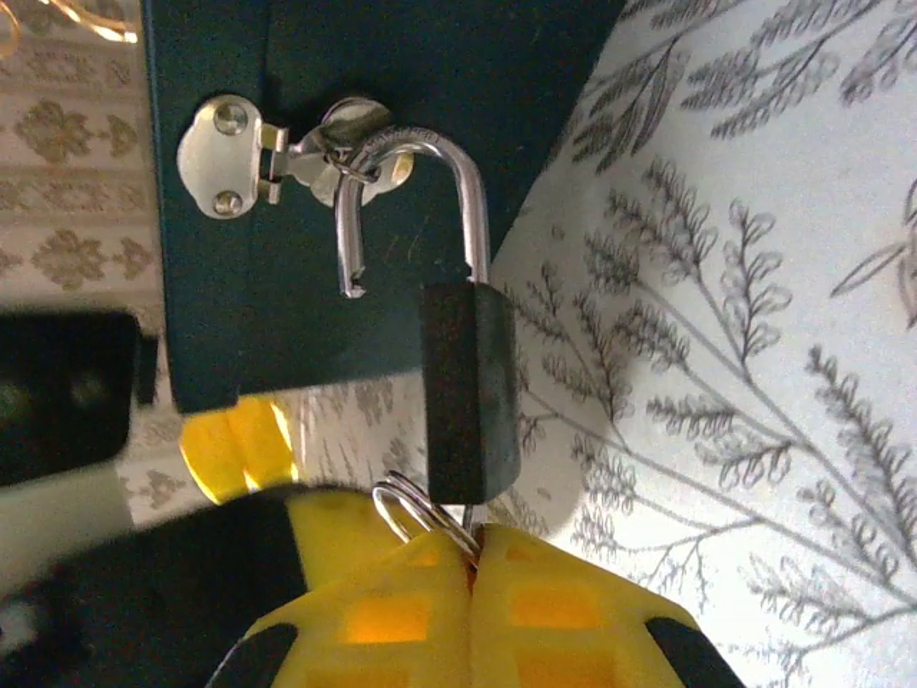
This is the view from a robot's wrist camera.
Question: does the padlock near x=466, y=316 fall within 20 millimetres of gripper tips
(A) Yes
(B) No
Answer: B

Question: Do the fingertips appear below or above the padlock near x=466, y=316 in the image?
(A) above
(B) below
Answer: B

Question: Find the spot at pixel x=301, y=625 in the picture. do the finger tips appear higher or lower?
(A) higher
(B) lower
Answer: A

